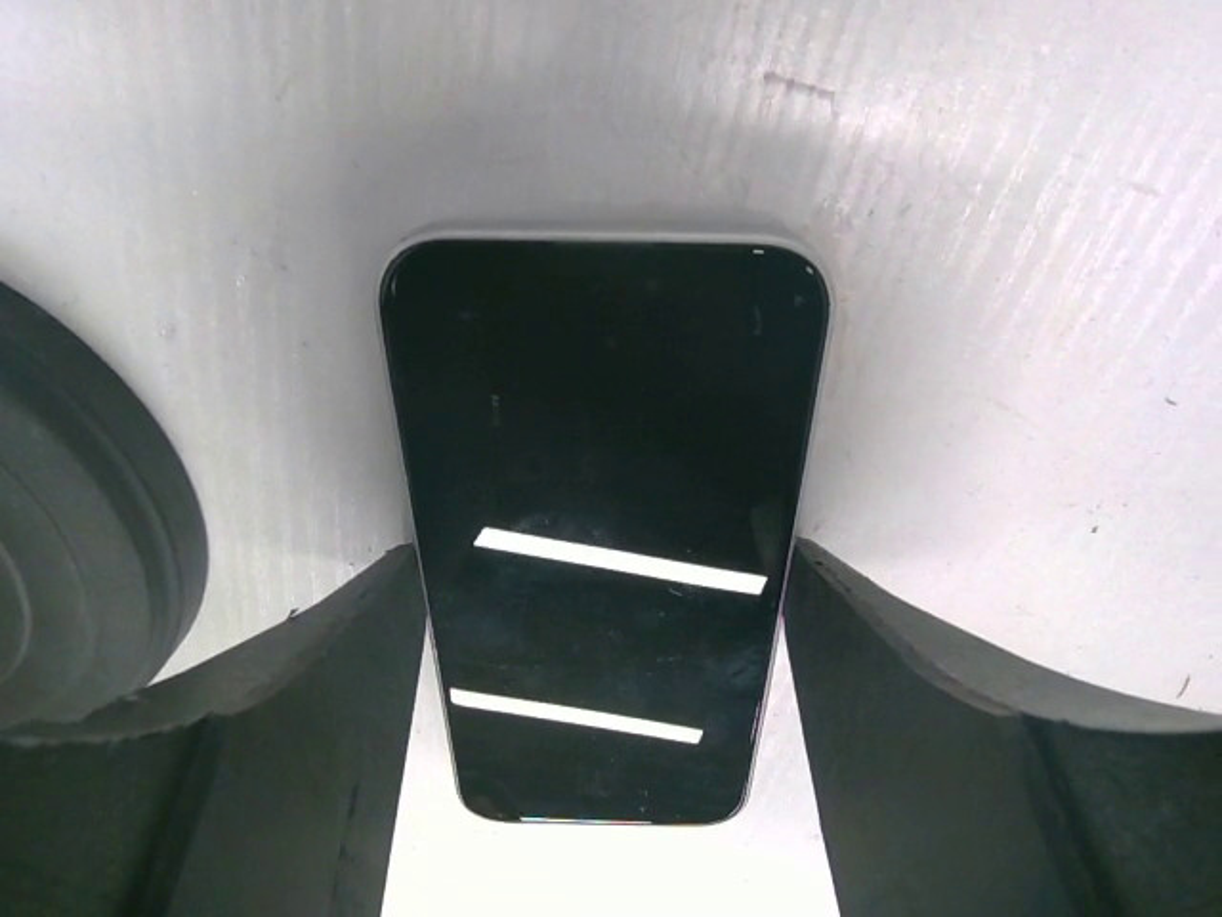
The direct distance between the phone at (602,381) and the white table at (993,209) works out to 0.067 m.
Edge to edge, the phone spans 0.069 m.
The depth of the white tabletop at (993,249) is 0.119 m.
